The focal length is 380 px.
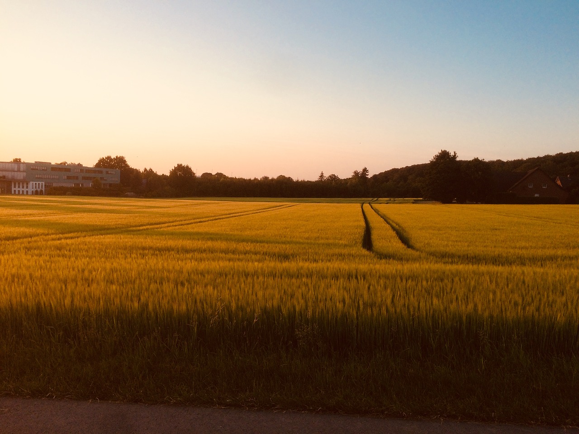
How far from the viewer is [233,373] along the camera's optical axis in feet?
12.6

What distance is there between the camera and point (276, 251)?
12.2 m

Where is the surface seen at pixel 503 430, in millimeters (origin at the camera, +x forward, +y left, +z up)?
(3002, -1670, -1670)

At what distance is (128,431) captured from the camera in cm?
295

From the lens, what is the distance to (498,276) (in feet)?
24.8

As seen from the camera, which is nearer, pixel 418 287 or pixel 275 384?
pixel 275 384

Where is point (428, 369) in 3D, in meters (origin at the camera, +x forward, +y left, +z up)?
(3.95, -1.42, -1.56)

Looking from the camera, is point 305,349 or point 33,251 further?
point 33,251

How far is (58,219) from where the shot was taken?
1038 inches

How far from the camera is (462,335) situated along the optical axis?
4.70m

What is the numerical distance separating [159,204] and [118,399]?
192ft

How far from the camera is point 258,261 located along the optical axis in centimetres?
1010

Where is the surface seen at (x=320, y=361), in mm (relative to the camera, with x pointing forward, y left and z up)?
(4082, -334, -1536)

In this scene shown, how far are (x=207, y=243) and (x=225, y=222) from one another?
1180cm

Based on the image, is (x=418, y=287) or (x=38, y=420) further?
(x=418, y=287)

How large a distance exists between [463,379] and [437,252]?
9.35 metres

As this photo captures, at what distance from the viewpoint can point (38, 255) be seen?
10.6 m

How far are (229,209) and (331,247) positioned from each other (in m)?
32.7

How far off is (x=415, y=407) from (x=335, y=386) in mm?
731

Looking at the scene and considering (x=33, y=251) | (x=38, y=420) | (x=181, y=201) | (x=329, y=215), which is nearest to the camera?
(x=38, y=420)

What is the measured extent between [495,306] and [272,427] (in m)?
3.67

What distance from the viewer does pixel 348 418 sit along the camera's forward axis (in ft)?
10.5

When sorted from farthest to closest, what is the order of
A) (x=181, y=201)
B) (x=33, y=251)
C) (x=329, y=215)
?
(x=181, y=201) → (x=329, y=215) → (x=33, y=251)
